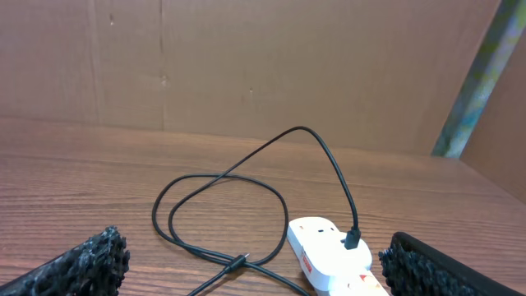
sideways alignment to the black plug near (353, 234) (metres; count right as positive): 0.092
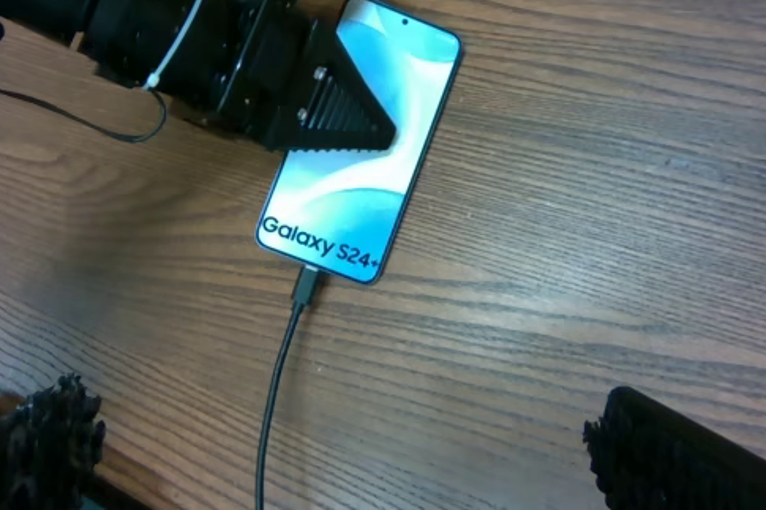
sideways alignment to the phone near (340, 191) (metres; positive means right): -0.011
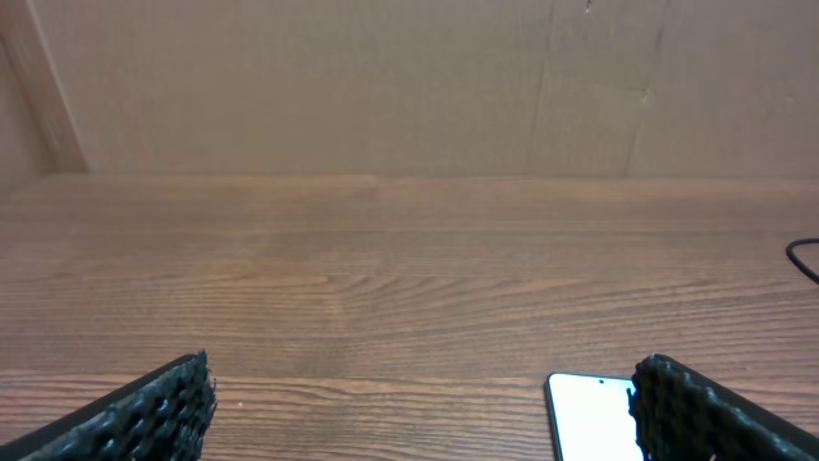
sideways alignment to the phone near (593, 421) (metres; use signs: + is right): 0.116
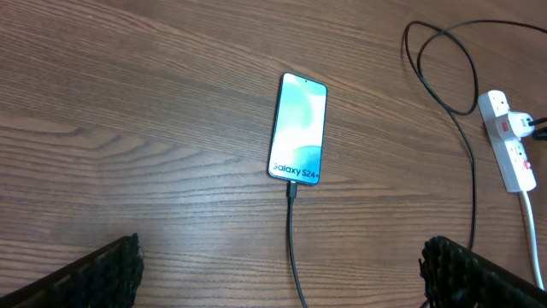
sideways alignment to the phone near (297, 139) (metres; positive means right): 0.032
